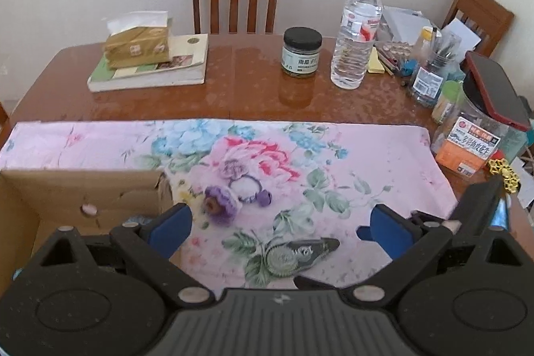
**Compared with panning right, does panning the camera left carry less or more chance of the thick book blocking the middle of the view?**
More.

**If the left half of the photo were blacked out, could you still see the part of the flowered cloth at 385,164?**
Yes.

**Suppose the planner flips the frame vertically. Which side, left or right, holds the gold tissue pack?**
Left.

**From the camera's view, can you rule out the dark-lidded jar being to the right of the thick book?**
No.

**Poking the gold tissue pack so it moves toward the image's vertical centre line: right or left side?**
Left.

